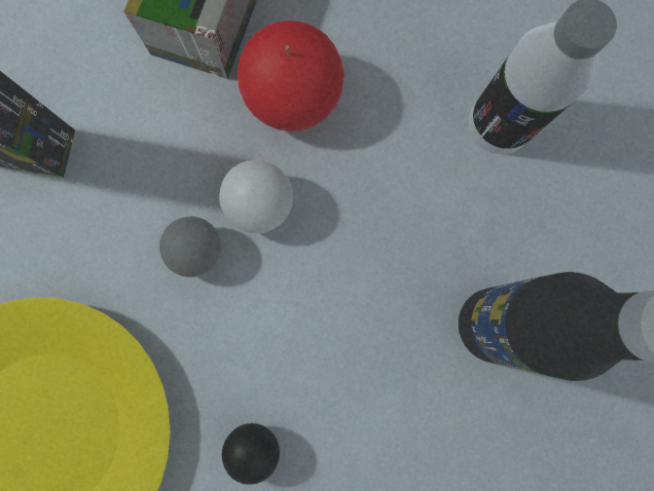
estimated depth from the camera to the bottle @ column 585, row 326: 26.5 cm.
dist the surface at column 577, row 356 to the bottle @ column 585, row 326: 2.3 cm.
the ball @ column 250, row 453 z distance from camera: 39.3 cm.
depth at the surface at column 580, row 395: 44.3 cm.
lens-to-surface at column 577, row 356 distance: 28.1 cm.
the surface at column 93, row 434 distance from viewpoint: 43.0 cm.
